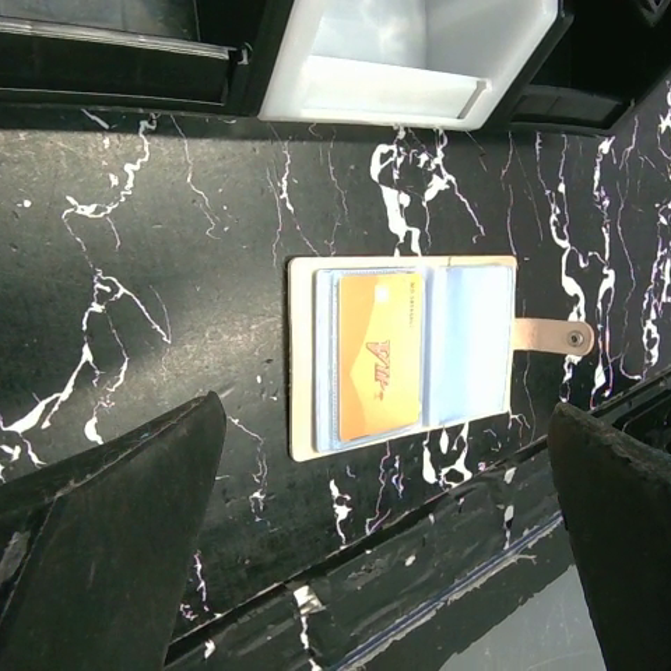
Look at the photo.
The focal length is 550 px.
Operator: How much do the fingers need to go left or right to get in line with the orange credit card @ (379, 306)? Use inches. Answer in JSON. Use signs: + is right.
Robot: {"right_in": -0.2}
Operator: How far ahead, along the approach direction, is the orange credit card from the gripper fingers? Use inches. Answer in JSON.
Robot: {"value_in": 4.6}
